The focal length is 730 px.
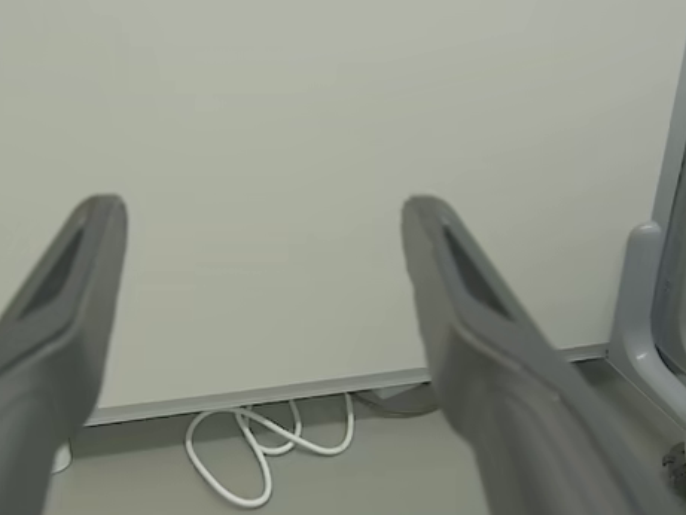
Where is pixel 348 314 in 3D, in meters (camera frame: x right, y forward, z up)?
(0.007, 0.839, -0.062)

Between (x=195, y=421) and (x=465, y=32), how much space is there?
0.558 m

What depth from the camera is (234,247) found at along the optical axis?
762 millimetres

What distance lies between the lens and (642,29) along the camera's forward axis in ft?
2.490

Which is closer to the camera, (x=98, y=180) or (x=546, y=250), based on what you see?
(x=98, y=180)

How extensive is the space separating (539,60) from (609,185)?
183mm

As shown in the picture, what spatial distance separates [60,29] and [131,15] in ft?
0.211

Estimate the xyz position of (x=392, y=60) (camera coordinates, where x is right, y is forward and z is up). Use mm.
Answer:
(49, 707, 195)

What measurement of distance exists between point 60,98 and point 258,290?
0.950ft

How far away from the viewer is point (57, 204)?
27.26 inches

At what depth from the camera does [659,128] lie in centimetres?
82.4

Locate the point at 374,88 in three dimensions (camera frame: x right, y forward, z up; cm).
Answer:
(3.2, 71.6, 16.9)

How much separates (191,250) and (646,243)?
53.3 centimetres

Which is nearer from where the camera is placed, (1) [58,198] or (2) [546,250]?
(1) [58,198]

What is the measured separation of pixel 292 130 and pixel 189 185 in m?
0.116

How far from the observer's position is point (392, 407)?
950mm

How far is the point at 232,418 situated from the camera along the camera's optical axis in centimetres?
93.2

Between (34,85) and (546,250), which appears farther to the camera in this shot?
(546,250)

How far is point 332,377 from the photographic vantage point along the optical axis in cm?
87.6

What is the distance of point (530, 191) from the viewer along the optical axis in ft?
2.690

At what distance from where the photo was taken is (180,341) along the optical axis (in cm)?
80.2
